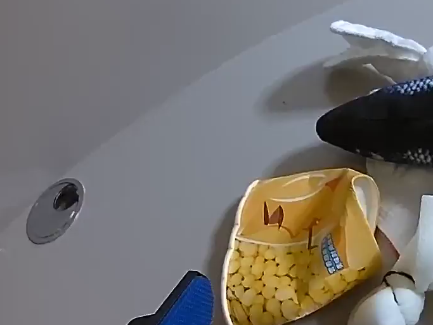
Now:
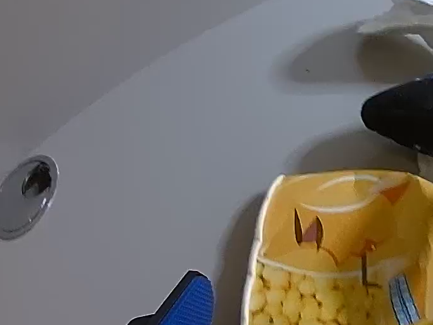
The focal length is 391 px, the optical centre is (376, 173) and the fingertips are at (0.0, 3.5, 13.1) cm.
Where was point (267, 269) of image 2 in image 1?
[242, 244]
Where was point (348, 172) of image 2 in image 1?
[305, 173]
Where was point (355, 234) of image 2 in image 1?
[306, 215]
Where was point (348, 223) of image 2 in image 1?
[301, 208]
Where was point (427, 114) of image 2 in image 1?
[361, 124]
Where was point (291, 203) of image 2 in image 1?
[262, 198]
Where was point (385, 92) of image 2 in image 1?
[332, 111]
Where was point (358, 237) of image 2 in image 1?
[308, 217]
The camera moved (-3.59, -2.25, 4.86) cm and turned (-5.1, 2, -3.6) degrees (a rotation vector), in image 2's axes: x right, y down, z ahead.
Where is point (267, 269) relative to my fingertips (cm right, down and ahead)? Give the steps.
Match in image 1: (242, 244)
Lens distortion: small
Without the rotation = (242, 244) rotated by (5.1, -2, 3.6) degrees = (225, 200)
Shift in y = 200 - 269 = -69 px
Pixels from centre = 200 - 173 = 27 px
Depth = (focal length · move down - pixels from centre · move ahead) / shift = (391 · (-2.25) - 27 · 4.86) / (-69) = (-879.75 - 131.22) / (-69) = -1010.97 / (-69) = 14.7 cm
Right of the camera ≈ -4.3 cm
Down from the camera ≈ 3.8 cm
Offset = (right, down, depth) - fingertips = (-4.3, 3.8, 14.7) - (0.0, 3.5, 13.1) = (-4.3, 0.3, 1.6) cm
Between the fingers? maybe
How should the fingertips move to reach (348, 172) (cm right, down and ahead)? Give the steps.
Match in image 1: (305, 173)
Lens distortion: small
Without the rotation = (305, 173) rotated by (5.1, -2, 3.6) degrees = (292, 133)
Shift in x = 292 - 348 = -56 px
Pixels from centre = 292 - 376 = -84 px
Depth = (focal length · move right - pixels from centre · move ahead) / shift = (391 · (-3.59) - (-84) · 4.86) / (-56) = (-1403.69 - (-408.24)) / (-56) = -995.45 / (-56) = 17.8 cm
Right of the camera = (x - centre x) · depth / focal length = (348 - 376) · 17.8 / 391 = -1.3 cm
Down from the camera = (y - centre y) · depth / focal length = (172 - 173) · 17.8 / 391 = 0.0 cm
Offset = (right, down, depth) - fingertips = (-1.3, 0.0, 17.8) - (0.0, 3.5, 13.1) = (-1.3, -3.5, 4.7) cm
Between the fingers? no
